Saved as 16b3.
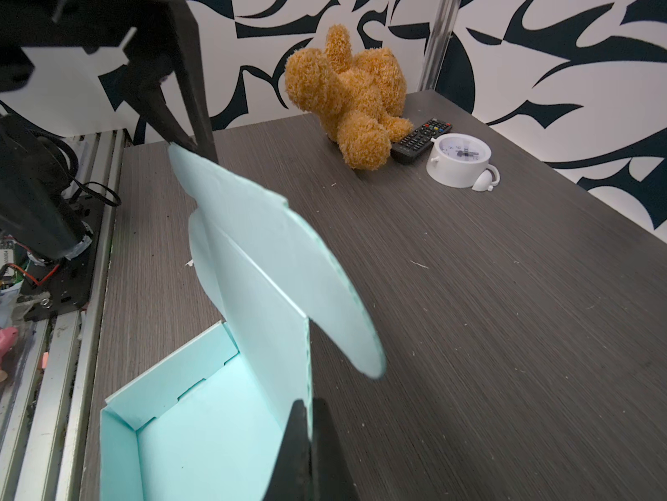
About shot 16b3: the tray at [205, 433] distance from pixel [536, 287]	15.1 inches
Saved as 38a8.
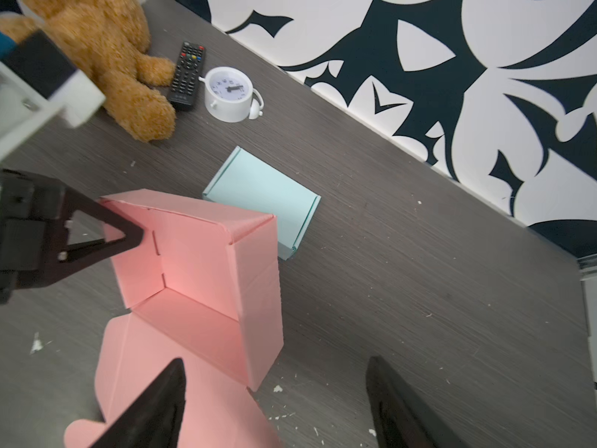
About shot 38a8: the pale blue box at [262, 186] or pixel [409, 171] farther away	pixel [409, 171]
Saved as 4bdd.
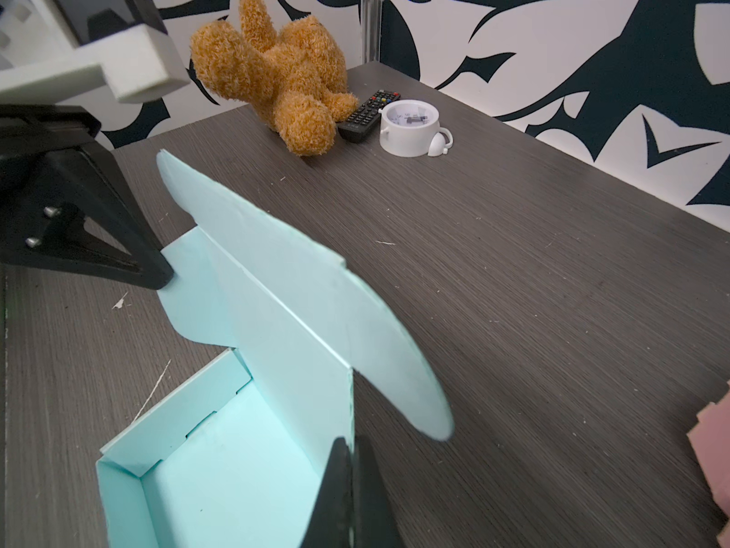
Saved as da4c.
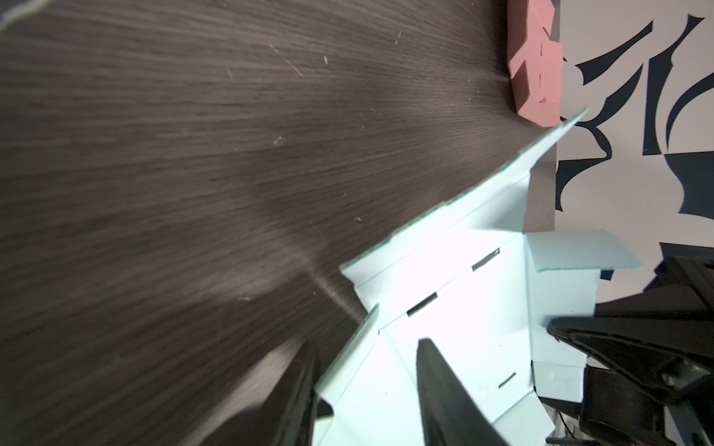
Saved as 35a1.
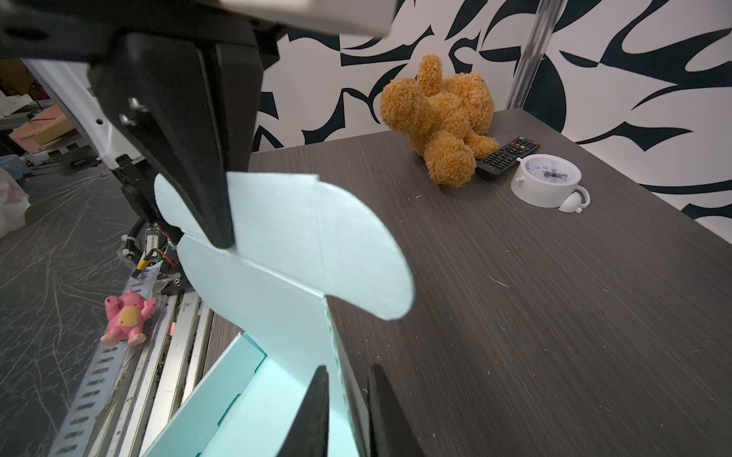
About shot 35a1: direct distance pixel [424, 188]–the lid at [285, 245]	16.4 inches
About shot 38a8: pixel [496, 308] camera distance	19.0 inches
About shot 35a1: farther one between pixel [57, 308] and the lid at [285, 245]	pixel [57, 308]
